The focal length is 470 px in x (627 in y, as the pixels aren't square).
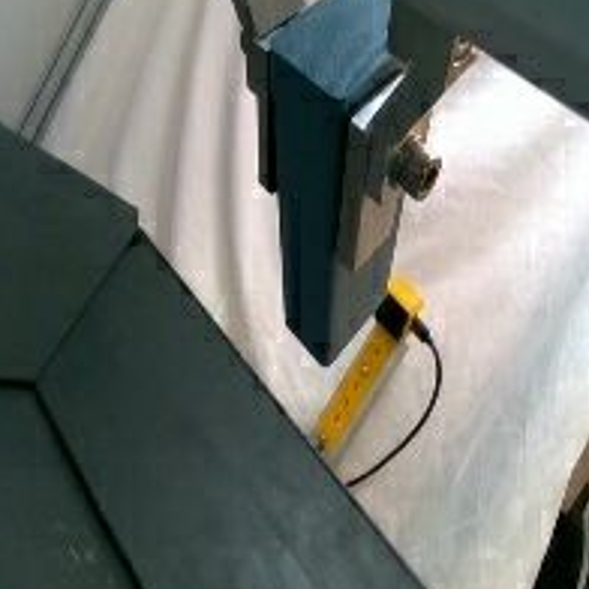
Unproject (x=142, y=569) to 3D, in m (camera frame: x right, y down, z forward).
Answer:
(-0.140, 0.190, 0.429)

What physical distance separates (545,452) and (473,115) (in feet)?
1.221

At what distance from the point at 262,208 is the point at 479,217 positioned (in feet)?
1.047

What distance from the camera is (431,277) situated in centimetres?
62.3

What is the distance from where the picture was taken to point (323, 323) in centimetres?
15.7

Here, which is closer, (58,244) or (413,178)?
(413,178)

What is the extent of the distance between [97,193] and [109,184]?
0.245 metres

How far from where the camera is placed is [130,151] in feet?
2.765

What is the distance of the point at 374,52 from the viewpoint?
0.112 meters

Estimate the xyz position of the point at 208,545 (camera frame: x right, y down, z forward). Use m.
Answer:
(-0.082, 0.181, 0.450)

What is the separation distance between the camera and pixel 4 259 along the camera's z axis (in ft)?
1.624

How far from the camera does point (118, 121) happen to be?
2.884 ft

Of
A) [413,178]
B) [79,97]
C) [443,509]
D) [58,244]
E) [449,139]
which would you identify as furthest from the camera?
[79,97]

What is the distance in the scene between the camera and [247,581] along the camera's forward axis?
0.436 meters

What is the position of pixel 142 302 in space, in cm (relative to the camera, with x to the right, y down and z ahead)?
(-19.5, 0.7, 60.3)

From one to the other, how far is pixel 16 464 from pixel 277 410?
266mm

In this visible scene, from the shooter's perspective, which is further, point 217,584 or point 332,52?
point 217,584

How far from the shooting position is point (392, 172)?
0.347 ft

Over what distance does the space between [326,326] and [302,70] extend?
0.067 metres

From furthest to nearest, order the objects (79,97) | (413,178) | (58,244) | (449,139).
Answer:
(79,97), (449,139), (58,244), (413,178)

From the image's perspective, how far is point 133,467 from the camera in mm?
482

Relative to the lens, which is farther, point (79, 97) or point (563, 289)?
point (79, 97)

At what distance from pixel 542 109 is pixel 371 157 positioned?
64.3 cm
